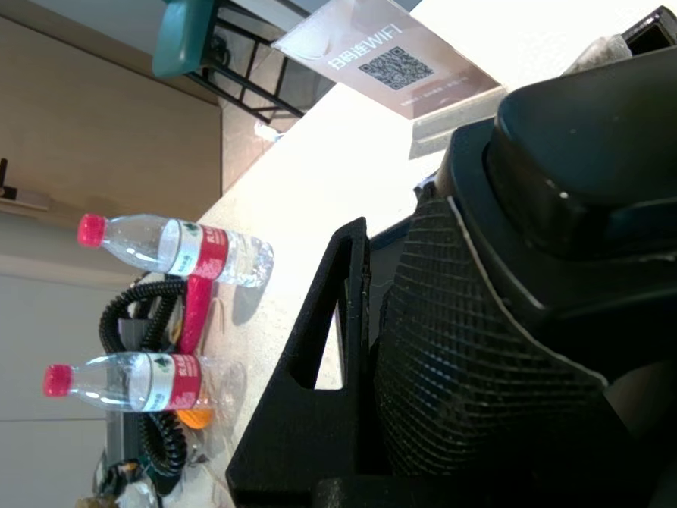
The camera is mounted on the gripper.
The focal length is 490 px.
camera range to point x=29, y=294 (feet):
6.0
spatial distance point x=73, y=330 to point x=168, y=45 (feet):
3.9
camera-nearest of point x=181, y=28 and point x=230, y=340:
point x=230, y=340
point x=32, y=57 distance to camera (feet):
7.5
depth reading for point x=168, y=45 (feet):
6.7
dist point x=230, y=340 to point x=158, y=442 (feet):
0.6
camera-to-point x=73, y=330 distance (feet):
6.1
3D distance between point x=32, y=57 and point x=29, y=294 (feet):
3.8
